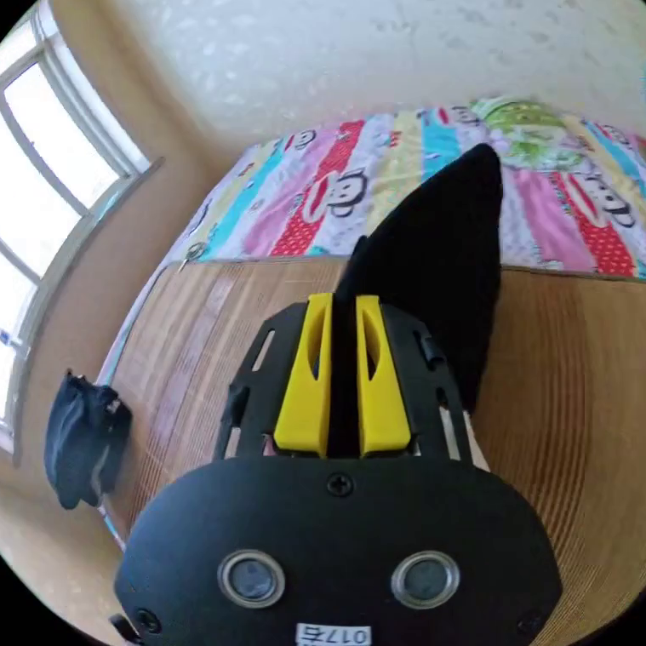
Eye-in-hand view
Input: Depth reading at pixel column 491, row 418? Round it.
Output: The depth is 9 in.
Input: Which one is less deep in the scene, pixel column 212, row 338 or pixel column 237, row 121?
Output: I'd say pixel column 212, row 338.
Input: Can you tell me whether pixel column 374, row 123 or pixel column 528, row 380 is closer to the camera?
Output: I'd say pixel column 528, row 380.
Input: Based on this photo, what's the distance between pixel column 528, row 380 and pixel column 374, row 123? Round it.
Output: About 34 in, straight-line.
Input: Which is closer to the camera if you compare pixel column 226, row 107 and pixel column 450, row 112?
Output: Should be pixel column 450, row 112.
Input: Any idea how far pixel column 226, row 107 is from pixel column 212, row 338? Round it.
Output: Estimated: 45 in.
